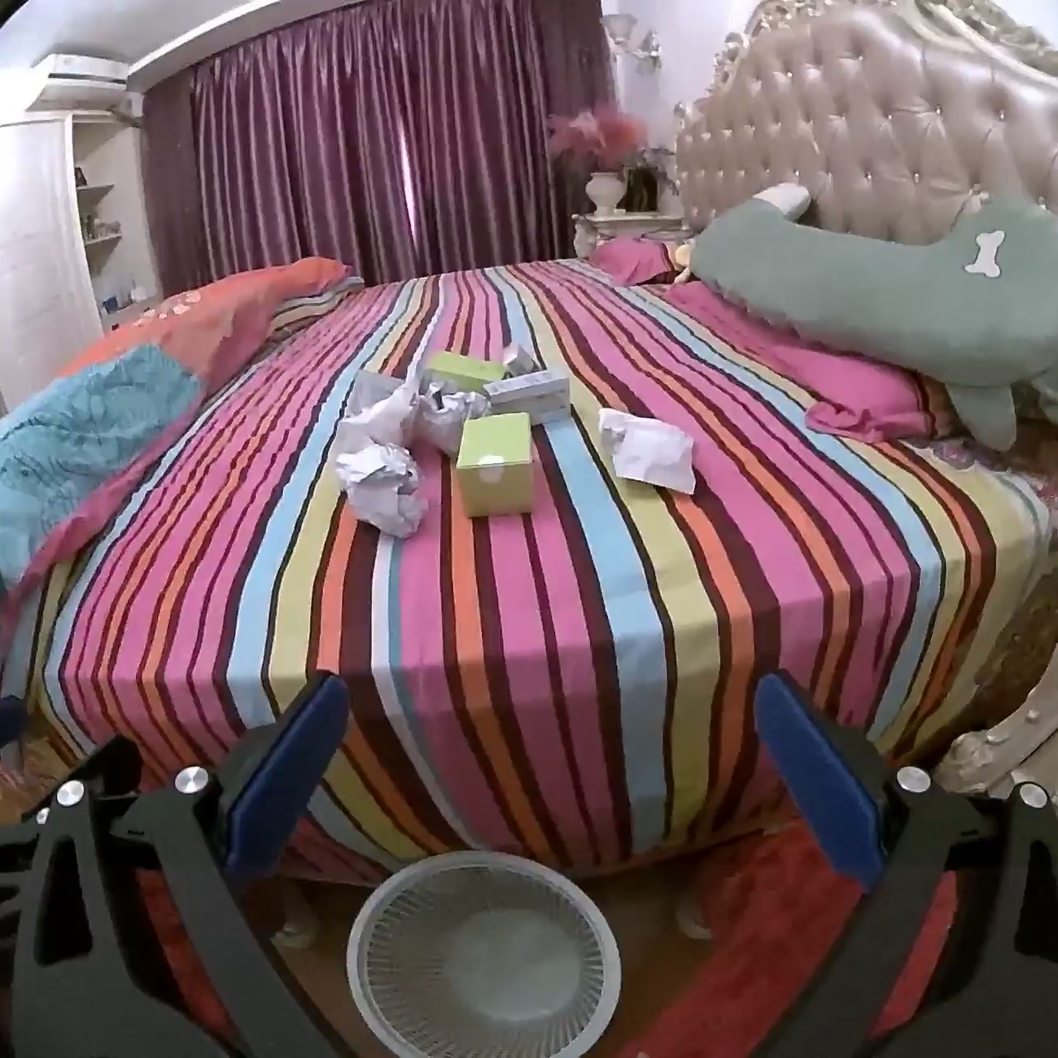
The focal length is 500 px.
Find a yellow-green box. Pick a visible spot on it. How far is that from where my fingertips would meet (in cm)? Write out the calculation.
Where the fingertips would meet: pixel (558, 672), depth ≈ 12.9 cm
Yellow-green box: pixel (496, 468), depth ≈ 36.0 cm
Ahead = object depth - fingertip depth = 36.0 - 12.9 = 23.1 cm
Right of the fingertips ≈ -4.3 cm
Down from the fingertips ≈ -8.5 cm
Distance = √(ahead² + right² + down²) = √(23.1² + (-4.3)² + (-8.5)²) = 25.0 cm
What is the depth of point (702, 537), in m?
0.349
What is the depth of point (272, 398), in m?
0.672
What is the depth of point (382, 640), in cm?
30.4
